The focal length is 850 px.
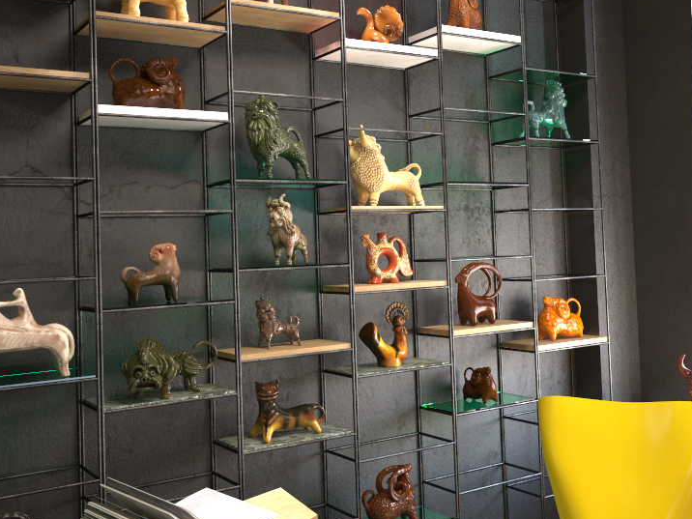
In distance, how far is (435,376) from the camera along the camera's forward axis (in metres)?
4.02

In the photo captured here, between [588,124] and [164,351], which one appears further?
[588,124]

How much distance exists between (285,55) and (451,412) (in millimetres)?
1705

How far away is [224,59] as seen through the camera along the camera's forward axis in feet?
11.4

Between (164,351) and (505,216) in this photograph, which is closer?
(164,351)

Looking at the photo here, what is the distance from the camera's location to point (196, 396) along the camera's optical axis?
10.3ft

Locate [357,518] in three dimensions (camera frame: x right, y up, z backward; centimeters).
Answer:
(5, -103, -347)

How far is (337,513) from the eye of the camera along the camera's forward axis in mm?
3741

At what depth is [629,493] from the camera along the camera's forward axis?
2.91 m

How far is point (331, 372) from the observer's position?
3.64 m

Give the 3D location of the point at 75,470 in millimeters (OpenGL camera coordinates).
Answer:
(-963, -751, -3190)

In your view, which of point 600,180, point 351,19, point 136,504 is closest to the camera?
point 136,504

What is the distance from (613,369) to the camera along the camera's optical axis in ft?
14.3

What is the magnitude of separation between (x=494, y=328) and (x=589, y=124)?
4.10 feet

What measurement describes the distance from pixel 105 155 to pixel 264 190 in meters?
0.66

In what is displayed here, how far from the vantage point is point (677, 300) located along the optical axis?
13.9 ft

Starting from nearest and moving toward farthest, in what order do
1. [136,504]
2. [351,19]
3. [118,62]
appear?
1. [136,504]
2. [118,62]
3. [351,19]

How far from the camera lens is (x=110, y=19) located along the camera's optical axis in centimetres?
298

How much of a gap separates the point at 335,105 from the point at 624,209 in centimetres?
172

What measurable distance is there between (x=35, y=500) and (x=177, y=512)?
0.89m

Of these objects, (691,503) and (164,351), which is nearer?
(691,503)

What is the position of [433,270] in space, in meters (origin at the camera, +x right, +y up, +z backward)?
(0.41, -0.05, -4.01)

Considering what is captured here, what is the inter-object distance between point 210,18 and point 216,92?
293 millimetres
